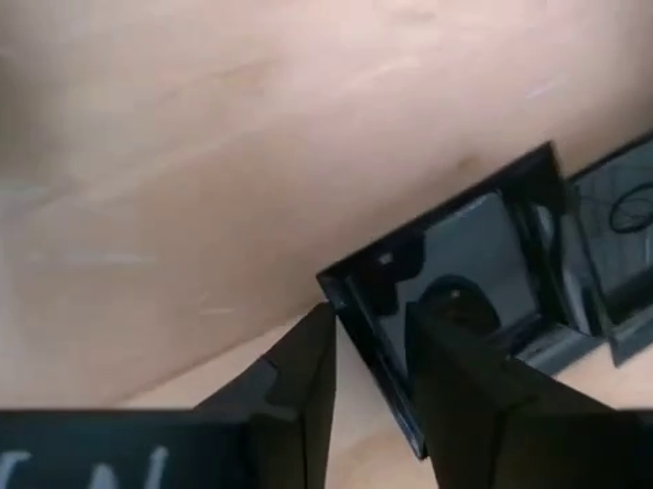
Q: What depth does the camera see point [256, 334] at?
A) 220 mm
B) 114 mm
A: B) 114 mm
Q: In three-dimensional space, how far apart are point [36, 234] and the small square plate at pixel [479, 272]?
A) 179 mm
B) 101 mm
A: B) 101 mm
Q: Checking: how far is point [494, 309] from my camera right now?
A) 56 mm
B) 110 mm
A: B) 110 mm
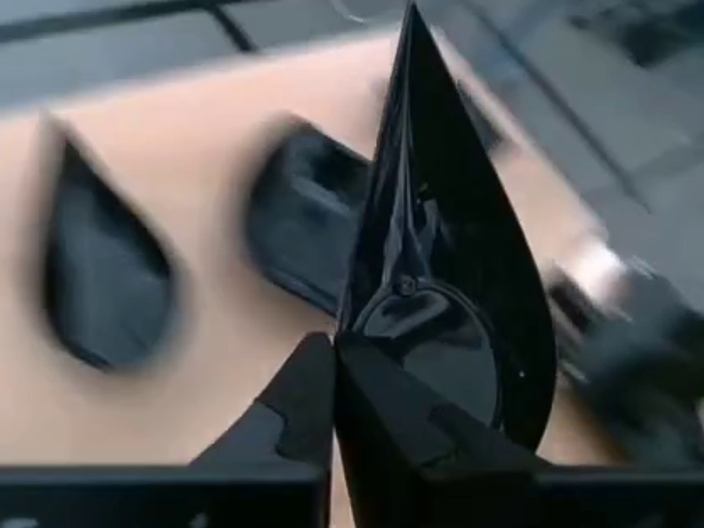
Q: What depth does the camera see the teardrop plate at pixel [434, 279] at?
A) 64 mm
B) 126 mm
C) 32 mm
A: B) 126 mm
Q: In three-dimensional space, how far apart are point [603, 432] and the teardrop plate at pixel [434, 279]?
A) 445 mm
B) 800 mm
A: A) 445 mm
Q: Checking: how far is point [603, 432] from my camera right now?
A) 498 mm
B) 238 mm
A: A) 498 mm
